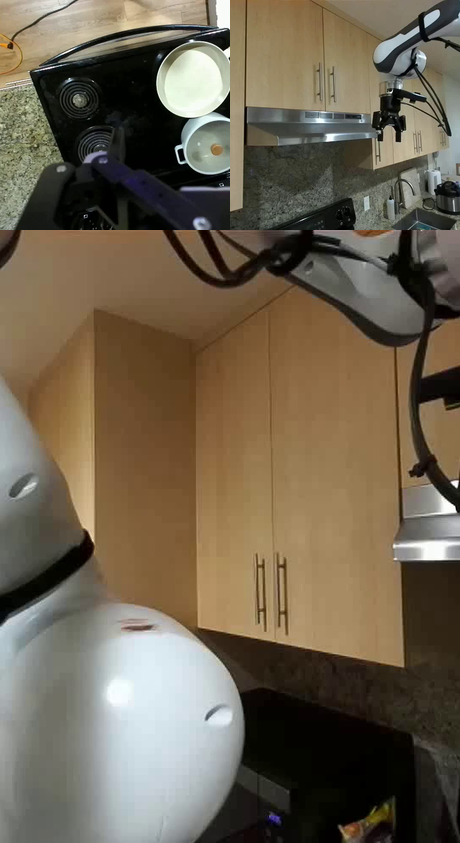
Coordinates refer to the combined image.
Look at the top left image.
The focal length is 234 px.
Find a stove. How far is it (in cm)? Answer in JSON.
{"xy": [131, 96], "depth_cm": 91.1}
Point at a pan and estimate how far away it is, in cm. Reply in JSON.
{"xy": [194, 80], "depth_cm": 95.2}
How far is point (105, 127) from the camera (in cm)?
94.2
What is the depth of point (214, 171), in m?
0.942
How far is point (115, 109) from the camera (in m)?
0.922
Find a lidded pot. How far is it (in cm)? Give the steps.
Location: (211, 143)
Edge pixels: (198, 172), (225, 116)
Apparent size = sqrt((225 - 198)^2 + (172 - 116)^2) = 62 px
Physical size: about 24.7 cm
Distance from the camera = focal length * physical size / apparent size = 234 * 24.7 / 62 = 93.2 cm
